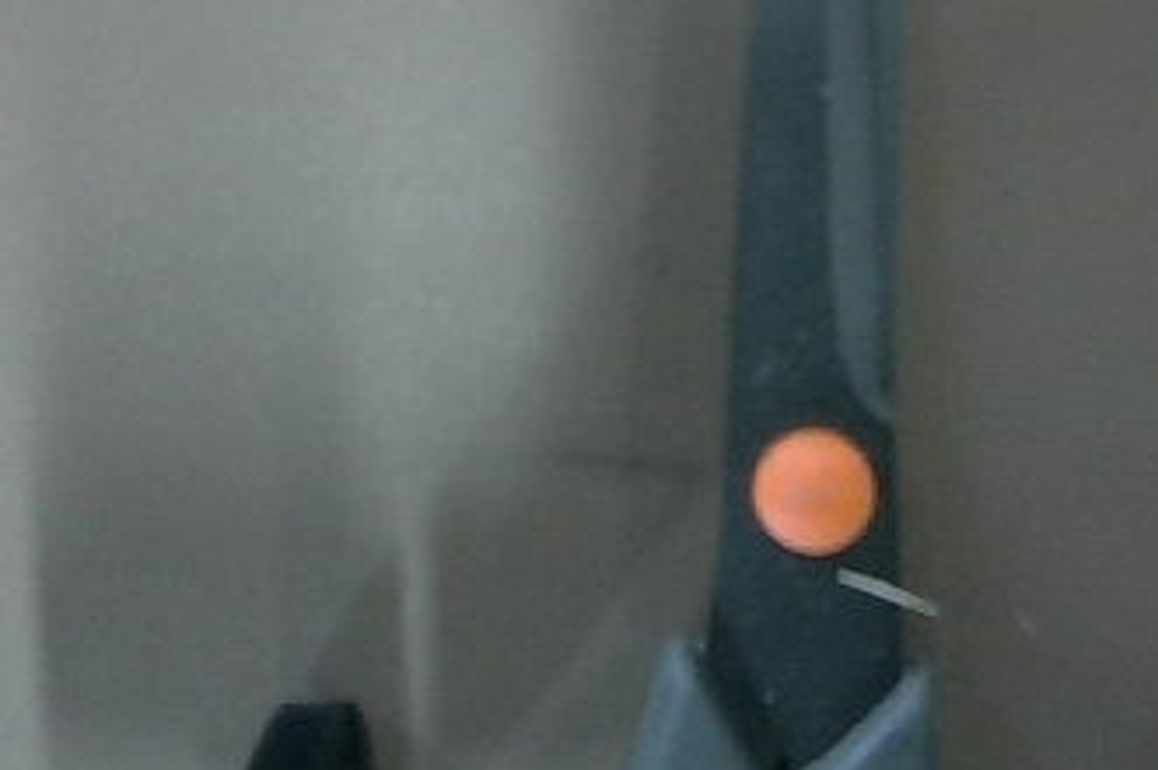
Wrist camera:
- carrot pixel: Can't see any carrot.
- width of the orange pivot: 1.1 centimetres.
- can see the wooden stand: No.
